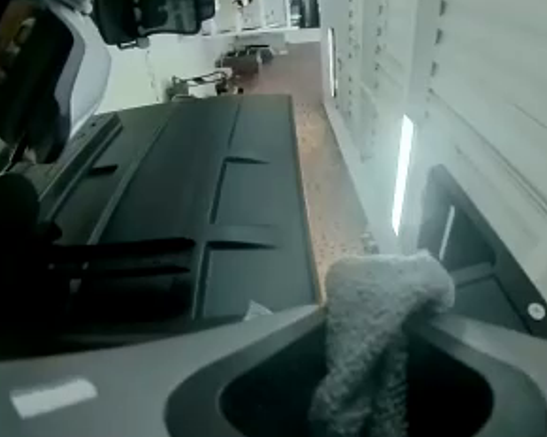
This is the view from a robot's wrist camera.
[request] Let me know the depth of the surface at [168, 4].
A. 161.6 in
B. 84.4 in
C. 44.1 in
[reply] B
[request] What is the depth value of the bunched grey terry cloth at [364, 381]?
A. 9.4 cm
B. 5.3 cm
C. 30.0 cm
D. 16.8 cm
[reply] A
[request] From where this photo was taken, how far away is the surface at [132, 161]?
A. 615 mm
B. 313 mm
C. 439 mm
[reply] C
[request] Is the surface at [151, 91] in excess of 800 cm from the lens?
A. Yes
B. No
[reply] B
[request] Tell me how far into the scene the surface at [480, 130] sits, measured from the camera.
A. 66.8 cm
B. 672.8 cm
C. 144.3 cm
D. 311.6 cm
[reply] C
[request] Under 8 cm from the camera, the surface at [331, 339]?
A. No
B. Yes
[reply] A
